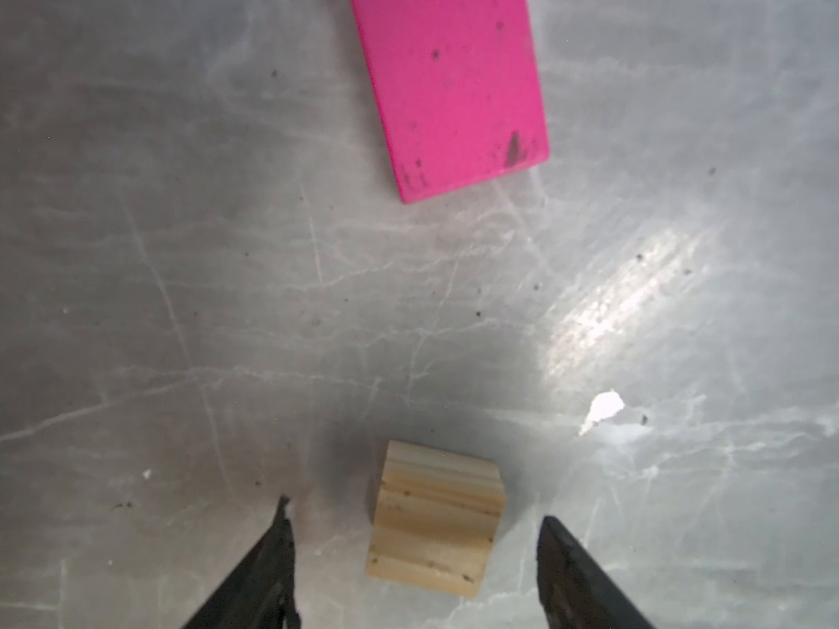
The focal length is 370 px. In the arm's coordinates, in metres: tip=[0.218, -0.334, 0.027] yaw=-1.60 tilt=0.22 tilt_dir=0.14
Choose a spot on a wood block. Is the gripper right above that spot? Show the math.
Wood block: at (439, 507)
Spot straight below the gripper: (420, 538)
Gap right in the picture ≈ 0.006 m
Gap up in the picture ≈ 0.010 m
Picture right, in the arm's axes = (cos(yaw), sin(yaw)) = (cos(-1.60), sin(-1.60)) = (-0.029, -1.000)
Picture up, in the arm's axes = (-sin(yaw), cos(yaw)) = (1.000, -0.029)
Move = gap right × picture right + gap up × picture up = 0.006 × (-0.029, -1.000) + 0.010 × (1.000, -0.029) = (0.010, -0.006) m
Goal = tip + move = (0.218, -0.334) + (0.010, -0.006) = (0.228, -0.340) m
Length of the move = √(0.010² + (-0.006)²) = 0.012 m
Lined up (within 0.02 m)? 0.012 < 0.02, so yes
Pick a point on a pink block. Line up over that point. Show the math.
Pink block: at (447, 51)
Spot straight below the gripper: (420, 538)
Gap right in the picture ≈ 0.006 m
Gap up in the picture ≈ 0.100 m
Picture right, in the arm's axes = (cos(yaw), sin(yaw)) = (cos(-1.60), sin(-1.60)) = (-0.029, -1.000)
Picture up, in the arm's axes = (-sin(yaw), cos(yaw)) = (1.000, -0.029)
Move = gap right × picture right + gap up × picture up = 0.006 × (-0.029, -1.000) + 0.100 × (1.000, -0.029) = (0.100, -0.009) m
Goal = tip + move = (0.218, -0.334) + (0.100, -0.009) = (0.318, -0.343) m
Length of the move = √(0.100² + (-0.009)²) = 0.100 m
Lined up before moving (within 0.02 m)? 0.100 ≥ 0.02, so no
